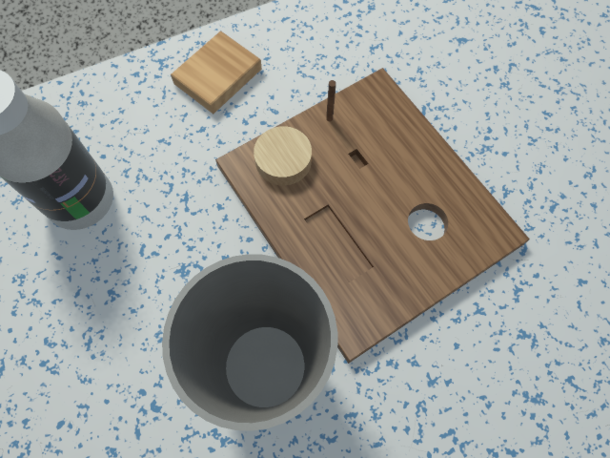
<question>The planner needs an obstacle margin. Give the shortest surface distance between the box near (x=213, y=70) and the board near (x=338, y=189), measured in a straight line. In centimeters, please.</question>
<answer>3.8</answer>
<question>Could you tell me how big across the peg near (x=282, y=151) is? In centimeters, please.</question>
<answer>3.8</answer>
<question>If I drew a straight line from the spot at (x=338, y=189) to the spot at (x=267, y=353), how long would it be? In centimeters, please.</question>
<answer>11.6</answer>
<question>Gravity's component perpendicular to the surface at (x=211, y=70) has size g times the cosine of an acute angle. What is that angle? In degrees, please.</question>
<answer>0</answer>
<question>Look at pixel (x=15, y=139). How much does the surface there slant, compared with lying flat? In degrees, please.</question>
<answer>66</answer>
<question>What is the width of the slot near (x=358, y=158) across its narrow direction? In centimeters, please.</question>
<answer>0.7</answer>
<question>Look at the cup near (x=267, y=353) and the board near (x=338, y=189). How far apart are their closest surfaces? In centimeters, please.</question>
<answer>1.5</answer>
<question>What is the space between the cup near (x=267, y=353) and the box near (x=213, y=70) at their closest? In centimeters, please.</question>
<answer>15.5</answer>
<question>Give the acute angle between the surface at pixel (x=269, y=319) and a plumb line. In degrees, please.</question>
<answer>7</answer>
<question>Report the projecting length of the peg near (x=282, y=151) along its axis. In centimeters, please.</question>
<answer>1.2</answer>
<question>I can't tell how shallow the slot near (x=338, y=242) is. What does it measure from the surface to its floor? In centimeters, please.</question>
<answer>0.3</answer>
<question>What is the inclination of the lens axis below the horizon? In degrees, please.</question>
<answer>68</answer>
